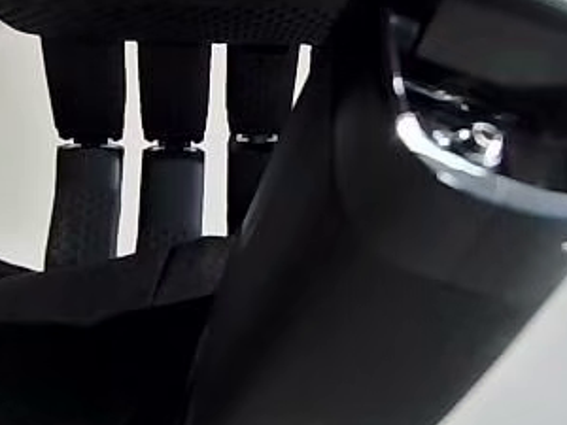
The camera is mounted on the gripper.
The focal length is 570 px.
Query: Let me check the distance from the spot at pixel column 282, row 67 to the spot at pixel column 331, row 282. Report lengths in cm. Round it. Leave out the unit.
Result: 8
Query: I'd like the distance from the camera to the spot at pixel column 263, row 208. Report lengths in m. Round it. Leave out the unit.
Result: 0.07
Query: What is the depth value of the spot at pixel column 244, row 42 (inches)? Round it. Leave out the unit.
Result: 5
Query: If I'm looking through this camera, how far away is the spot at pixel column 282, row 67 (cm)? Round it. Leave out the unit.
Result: 13
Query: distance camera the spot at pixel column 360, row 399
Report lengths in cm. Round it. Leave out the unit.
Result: 7
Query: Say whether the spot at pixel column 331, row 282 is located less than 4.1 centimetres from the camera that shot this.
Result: No.
